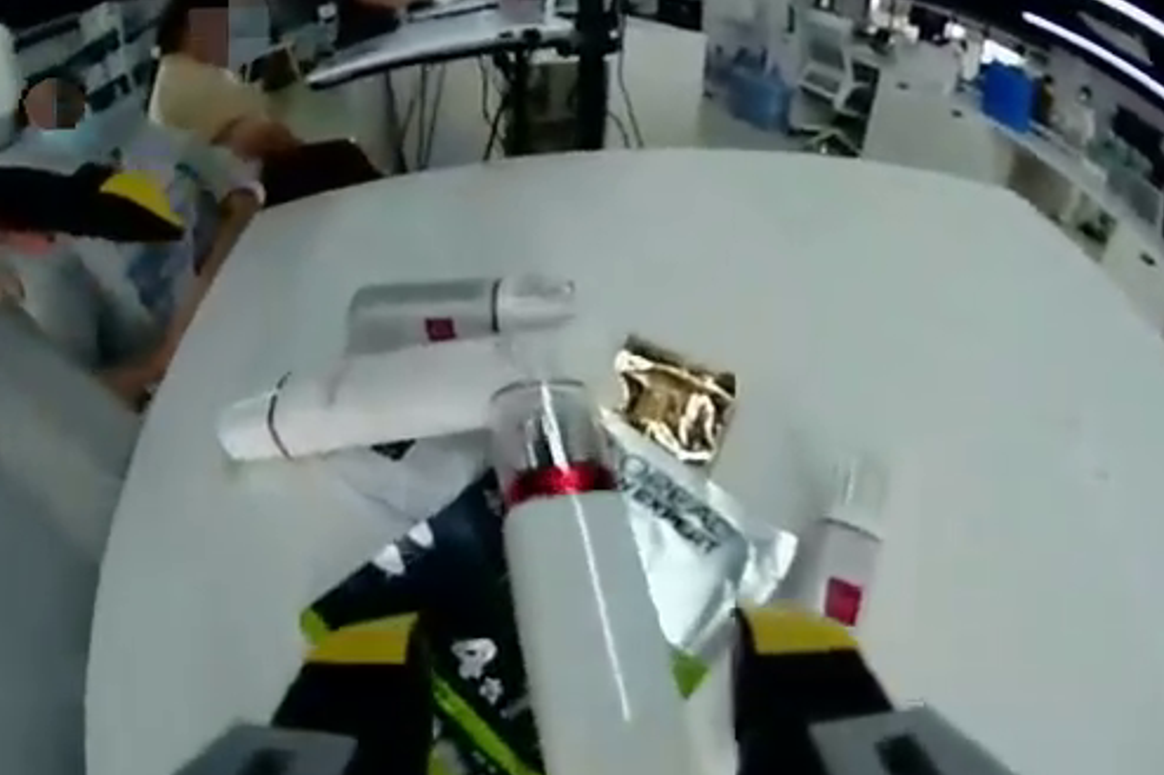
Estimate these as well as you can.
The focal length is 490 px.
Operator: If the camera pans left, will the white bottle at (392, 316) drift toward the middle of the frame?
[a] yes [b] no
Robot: [a] yes
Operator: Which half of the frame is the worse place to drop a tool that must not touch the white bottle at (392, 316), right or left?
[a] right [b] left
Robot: [b] left
